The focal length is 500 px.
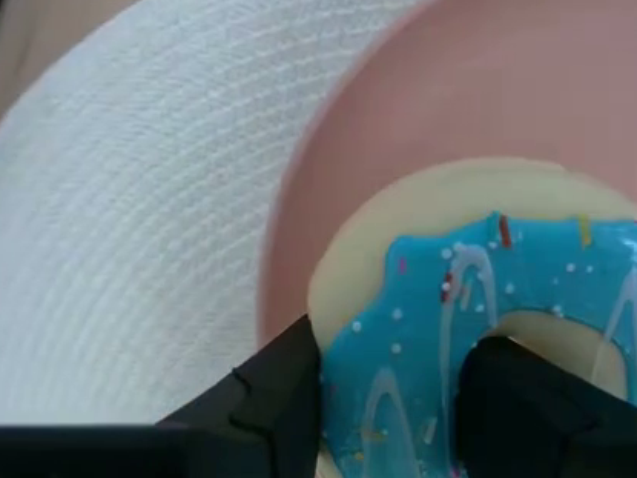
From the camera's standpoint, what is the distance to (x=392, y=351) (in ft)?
0.261

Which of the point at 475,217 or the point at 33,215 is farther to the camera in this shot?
the point at 33,215

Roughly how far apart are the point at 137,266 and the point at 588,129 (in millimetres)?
137

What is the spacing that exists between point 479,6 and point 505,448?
0.326ft

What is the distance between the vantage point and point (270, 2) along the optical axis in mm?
145

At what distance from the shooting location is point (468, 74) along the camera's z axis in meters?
0.127

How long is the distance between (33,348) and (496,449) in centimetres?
15.1

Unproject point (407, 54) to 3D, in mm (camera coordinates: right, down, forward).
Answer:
(22, -45, 123)

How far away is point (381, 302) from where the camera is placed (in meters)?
0.078

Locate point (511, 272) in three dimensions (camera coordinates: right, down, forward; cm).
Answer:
(3.1, 0.5, 7.7)

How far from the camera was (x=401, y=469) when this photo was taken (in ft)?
0.277

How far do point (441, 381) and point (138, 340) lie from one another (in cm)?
11.1

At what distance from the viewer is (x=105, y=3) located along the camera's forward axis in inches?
6.05

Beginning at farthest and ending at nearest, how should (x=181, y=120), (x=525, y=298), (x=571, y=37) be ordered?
(x=181, y=120) → (x=571, y=37) → (x=525, y=298)

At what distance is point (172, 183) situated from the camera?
0.153 metres

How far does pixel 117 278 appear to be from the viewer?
0.158 metres

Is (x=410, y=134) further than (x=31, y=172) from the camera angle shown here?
No

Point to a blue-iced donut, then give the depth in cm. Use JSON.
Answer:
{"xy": [524, 321], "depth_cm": 7.9}
